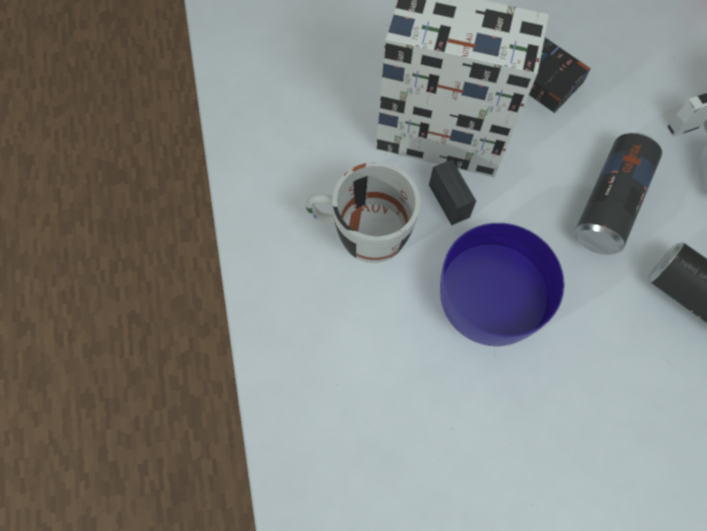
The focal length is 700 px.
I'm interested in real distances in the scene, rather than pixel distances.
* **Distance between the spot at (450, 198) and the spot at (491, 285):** 10.3 centimetres
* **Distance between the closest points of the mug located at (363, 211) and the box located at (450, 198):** 4.0 centimetres
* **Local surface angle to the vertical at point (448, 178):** 89 deg
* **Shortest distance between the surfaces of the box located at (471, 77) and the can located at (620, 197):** 10.3 centimetres
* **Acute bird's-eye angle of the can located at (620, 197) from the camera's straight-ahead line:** 26 deg
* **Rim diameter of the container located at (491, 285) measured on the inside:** 11.9 centimetres
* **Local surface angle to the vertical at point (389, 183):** 4 deg
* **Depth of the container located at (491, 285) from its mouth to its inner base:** 4.4 centimetres
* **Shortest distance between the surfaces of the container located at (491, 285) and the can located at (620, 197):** 4.9 centimetres
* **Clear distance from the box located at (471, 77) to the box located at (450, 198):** 1.4 centimetres
